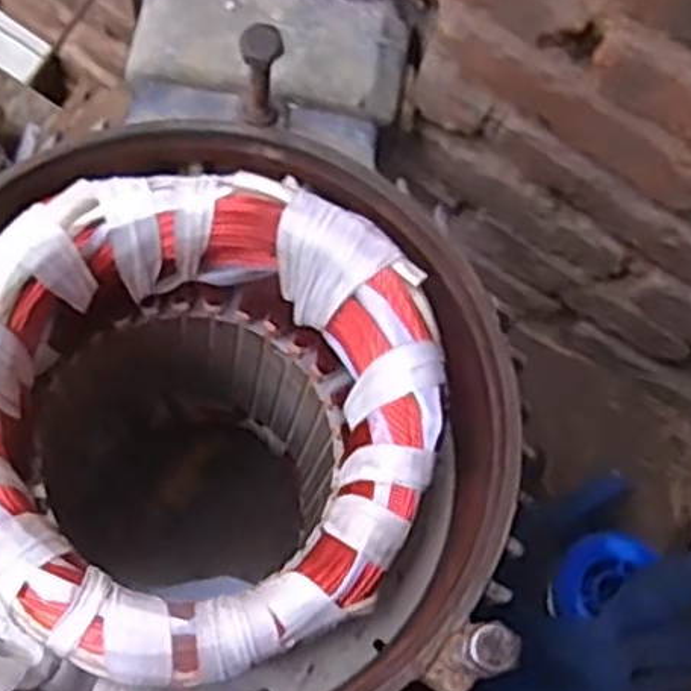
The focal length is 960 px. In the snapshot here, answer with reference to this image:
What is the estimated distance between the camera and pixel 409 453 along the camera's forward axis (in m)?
0.32

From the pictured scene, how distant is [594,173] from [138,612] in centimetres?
59.8

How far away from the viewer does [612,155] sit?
0.76 m

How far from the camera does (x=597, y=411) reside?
2.062ft

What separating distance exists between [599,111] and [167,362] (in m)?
0.41

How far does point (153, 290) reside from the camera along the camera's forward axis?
370mm

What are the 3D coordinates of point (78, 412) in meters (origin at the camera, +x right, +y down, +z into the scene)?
(-0.140, 0.036, 0.487)

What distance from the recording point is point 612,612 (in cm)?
50.7

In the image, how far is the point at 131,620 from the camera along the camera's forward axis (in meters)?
0.29

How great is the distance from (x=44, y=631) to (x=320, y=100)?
216 mm

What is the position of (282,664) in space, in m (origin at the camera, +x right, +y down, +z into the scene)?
(-0.024, 0.119, 0.351)

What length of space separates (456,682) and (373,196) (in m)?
0.17

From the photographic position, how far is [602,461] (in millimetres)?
611

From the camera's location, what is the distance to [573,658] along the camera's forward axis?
0.51 metres

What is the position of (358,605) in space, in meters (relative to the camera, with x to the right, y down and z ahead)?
(0.003, 0.085, 0.311)

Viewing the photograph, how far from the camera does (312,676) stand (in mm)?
348

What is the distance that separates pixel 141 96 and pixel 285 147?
58mm
